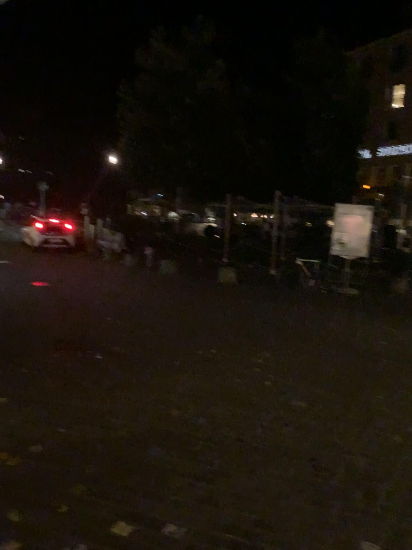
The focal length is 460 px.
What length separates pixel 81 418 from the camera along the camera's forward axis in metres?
3.67

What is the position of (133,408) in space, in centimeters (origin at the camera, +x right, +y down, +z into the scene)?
(-62, 120, 394)

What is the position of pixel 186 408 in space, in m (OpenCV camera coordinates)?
(-0.16, 1.22, 4.00)

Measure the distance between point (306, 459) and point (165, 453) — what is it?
98 cm

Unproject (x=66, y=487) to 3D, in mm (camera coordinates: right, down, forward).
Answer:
(-819, 1290, 2703)

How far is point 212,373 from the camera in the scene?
4984 mm

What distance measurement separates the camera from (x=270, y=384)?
4.68 m

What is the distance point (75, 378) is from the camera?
462cm

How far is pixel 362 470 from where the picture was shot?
10.1 ft

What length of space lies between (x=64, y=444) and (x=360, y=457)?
2097mm

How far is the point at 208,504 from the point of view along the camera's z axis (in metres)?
2.62

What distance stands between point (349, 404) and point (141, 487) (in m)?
2.27

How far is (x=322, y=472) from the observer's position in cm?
301

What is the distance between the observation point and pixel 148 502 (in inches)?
102

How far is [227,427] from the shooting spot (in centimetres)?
364
